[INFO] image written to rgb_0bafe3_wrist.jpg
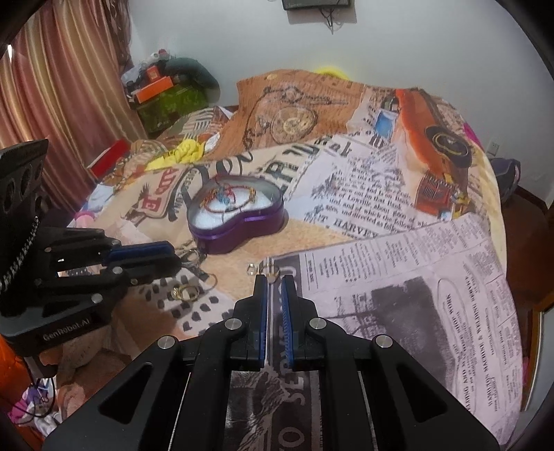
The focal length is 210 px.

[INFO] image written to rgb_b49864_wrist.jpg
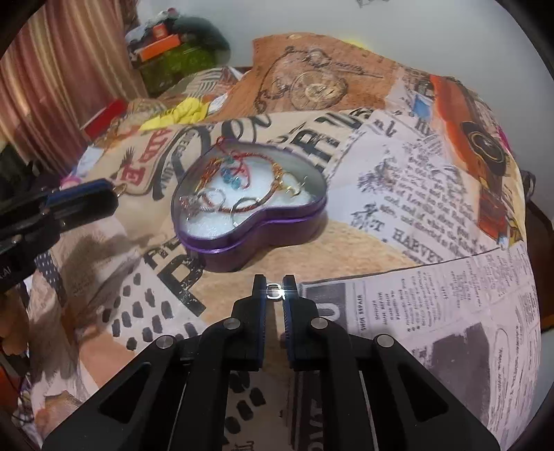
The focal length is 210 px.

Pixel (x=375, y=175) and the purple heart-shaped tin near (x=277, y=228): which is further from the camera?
Pixel (x=375, y=175)

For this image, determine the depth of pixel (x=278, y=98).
40.5 cm

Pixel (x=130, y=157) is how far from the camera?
24.1 cm

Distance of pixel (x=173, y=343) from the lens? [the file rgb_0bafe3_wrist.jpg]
6.5 cm

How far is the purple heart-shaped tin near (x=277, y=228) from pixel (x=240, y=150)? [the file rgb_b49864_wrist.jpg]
7.7 cm

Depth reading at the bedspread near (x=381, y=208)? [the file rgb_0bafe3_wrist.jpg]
21.5 cm

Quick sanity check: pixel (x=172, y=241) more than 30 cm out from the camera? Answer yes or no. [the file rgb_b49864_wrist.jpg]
No

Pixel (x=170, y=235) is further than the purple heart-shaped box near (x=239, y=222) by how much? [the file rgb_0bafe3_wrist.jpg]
6.5 cm

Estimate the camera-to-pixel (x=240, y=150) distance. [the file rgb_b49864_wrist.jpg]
16.3 cm

